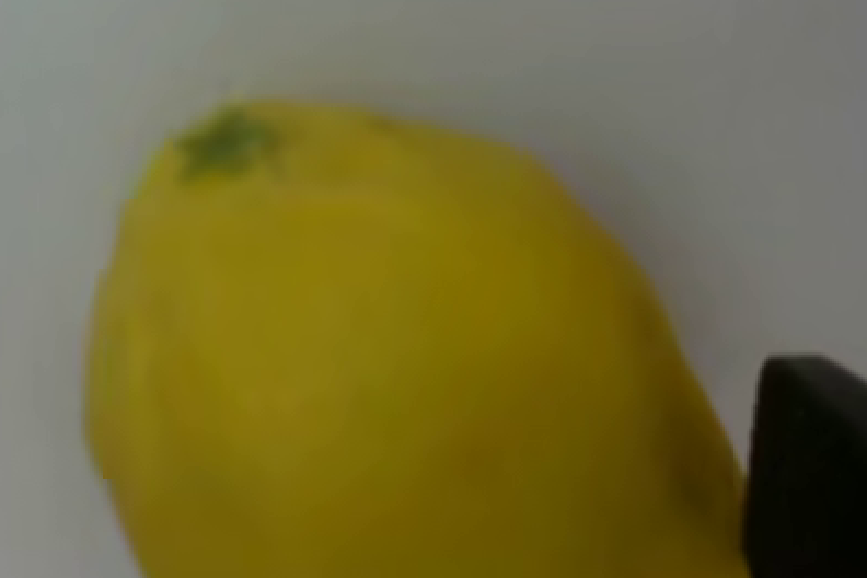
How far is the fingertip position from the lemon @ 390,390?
11 mm

